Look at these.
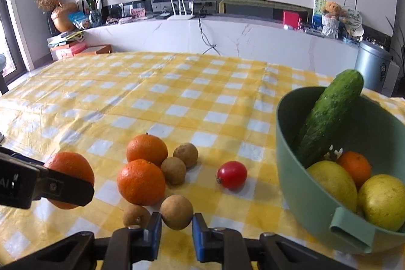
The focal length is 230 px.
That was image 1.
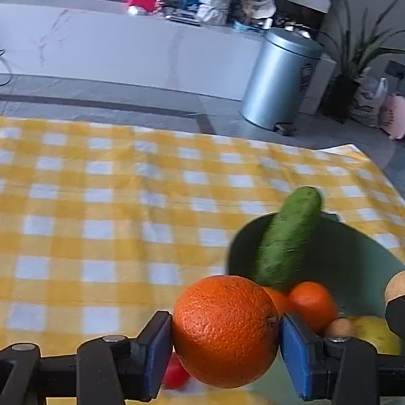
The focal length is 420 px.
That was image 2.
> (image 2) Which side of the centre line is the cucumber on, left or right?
right
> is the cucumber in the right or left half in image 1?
right
